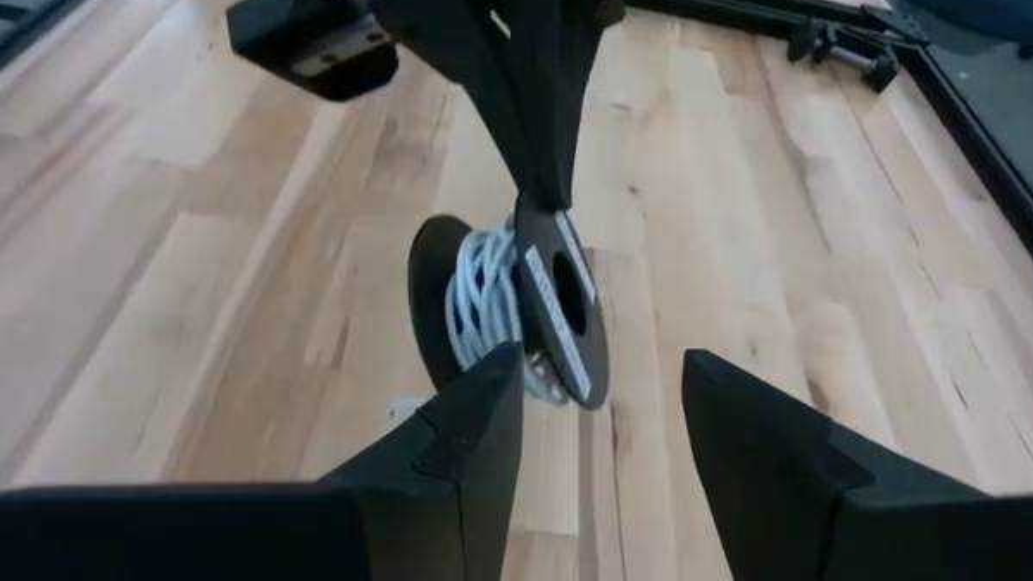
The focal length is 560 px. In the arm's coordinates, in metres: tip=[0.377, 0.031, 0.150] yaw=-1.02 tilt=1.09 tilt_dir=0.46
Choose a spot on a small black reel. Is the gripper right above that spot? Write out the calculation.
Small black reel: at (554, 280)
Where the gripper would land: (515, 571)
Error right in the image ≈ -0.007 m (measured parallel to the ground, though from here the point appears right of the landing spot)
Error up in the image ≈ 0.043 m
Image right, in the arm's axes = (cos(yaw), sin(yaw)) = (cos(-1.02), sin(-1.02)) = (0.523, -0.852)
Image up, in the arm's axes = (-sin(yaw), cos(yaw)) = (0.852, 0.523)
Move = error right × image right + error up × image up = -0.007 × (0.523, -0.852) + 0.043 × (0.852, 0.523) = (0.033, 0.028) m
Target = tip + move = (0.377, 0.031) + (0.033, 0.028) = (0.410, 0.059) m
Length of the move = √(0.033² + 0.028²) = 0.043 m
Lined up (within 0.02 m)? 0.043 ≥ 0.02, so no
